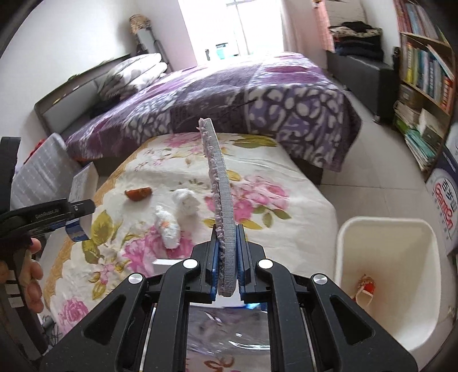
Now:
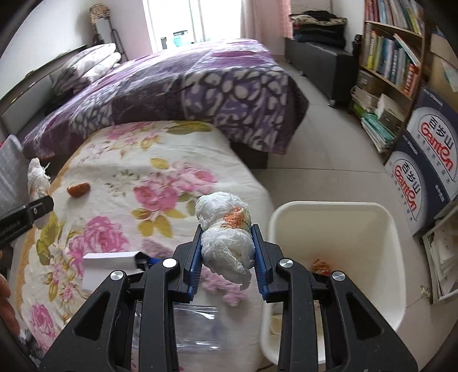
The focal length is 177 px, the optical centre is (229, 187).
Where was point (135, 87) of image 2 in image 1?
[195, 98]
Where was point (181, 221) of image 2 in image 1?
[257, 232]
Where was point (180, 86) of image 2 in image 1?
[243, 100]
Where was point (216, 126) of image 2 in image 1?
[278, 141]
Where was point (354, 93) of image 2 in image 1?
[397, 108]
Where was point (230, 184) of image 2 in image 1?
[301, 200]
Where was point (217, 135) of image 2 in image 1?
[281, 150]
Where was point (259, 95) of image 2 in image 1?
[320, 114]
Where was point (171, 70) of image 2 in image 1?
[230, 83]
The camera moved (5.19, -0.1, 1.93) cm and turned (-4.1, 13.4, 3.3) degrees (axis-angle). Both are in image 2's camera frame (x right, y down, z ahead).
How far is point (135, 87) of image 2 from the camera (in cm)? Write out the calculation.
In image 1: (195, 98)
Lens distortion: too large to triangulate
Depth by eye ≈ 42.4 cm
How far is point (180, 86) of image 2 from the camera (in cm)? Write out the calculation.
In image 1: (243, 100)
Lens distortion: too large to triangulate
Depth by eye ≈ 40.6 cm
